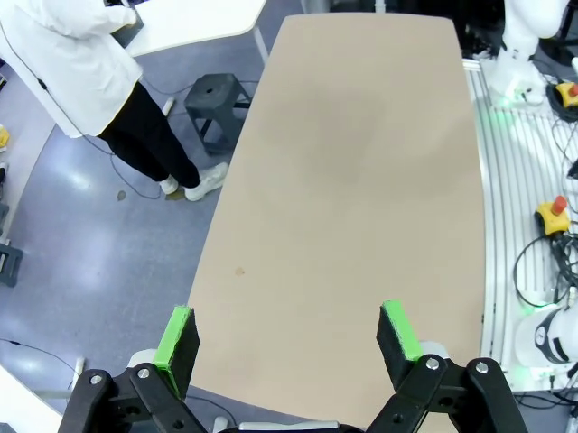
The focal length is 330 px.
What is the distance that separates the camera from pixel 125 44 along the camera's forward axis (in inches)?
50.81

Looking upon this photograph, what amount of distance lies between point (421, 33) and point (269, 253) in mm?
830

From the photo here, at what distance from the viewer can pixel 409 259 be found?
611 millimetres

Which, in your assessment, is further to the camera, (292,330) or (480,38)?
(480,38)

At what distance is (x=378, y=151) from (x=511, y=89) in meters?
0.571

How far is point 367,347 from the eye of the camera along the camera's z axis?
0.563 metres

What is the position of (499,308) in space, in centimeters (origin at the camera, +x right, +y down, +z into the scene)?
(50.1, 20.6, 64.3)

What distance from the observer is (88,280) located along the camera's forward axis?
185.6 centimetres

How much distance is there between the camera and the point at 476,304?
1.781 feet

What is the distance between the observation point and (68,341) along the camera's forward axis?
1.711 m

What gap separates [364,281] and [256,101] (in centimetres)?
57.4

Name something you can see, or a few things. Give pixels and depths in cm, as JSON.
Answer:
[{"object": "table", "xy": [361, 135], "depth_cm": 75.2}]

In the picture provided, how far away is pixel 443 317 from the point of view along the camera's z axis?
1.807 ft

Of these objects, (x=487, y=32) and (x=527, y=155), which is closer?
(x=527, y=155)

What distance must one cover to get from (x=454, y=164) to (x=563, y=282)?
1.369 feet

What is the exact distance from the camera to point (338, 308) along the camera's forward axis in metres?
0.606

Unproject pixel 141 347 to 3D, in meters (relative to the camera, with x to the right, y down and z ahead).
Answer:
(-0.815, 0.699, 1.601)

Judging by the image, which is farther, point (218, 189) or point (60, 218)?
point (60, 218)
